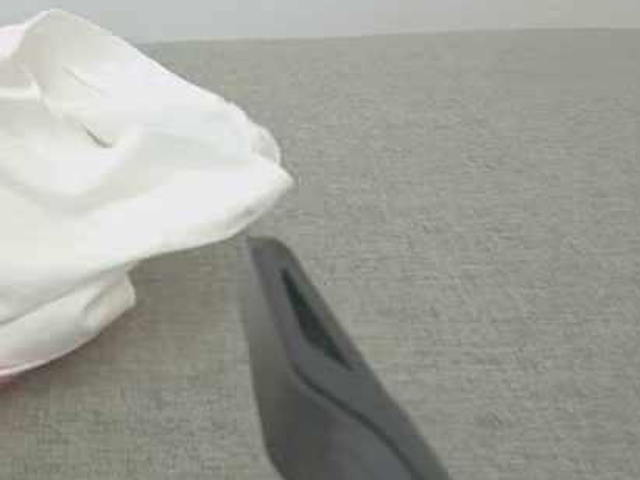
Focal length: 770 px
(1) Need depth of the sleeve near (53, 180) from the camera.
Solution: 7.3 in.
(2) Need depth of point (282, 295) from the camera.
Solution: 3.9 in.
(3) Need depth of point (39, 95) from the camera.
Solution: 7.5 in.
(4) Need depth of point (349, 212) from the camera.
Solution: 11.1 in.
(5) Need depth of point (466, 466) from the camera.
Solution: 8.3 in.
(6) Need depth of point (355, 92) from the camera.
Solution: 14.5 in.
